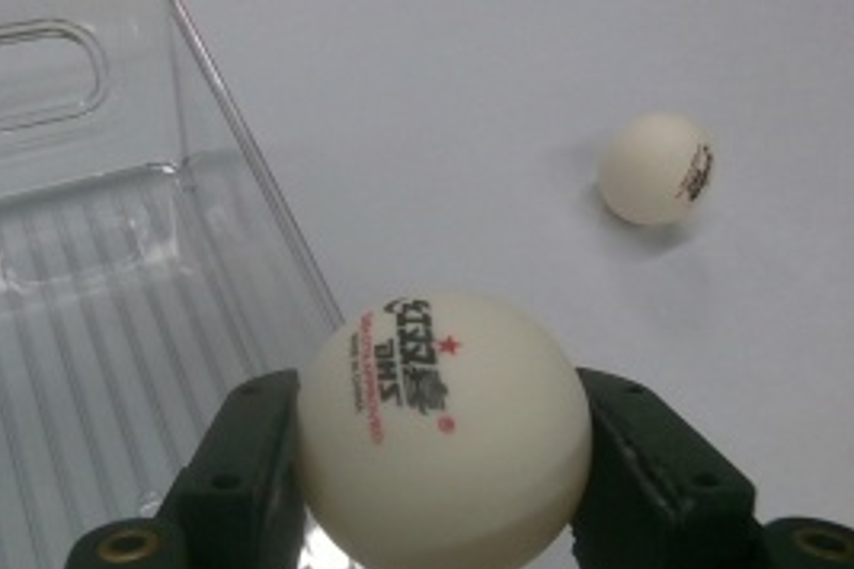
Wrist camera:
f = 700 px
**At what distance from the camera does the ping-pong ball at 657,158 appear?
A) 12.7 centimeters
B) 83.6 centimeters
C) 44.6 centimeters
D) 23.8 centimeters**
D)

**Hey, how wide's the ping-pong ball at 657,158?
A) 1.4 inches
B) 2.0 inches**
A)

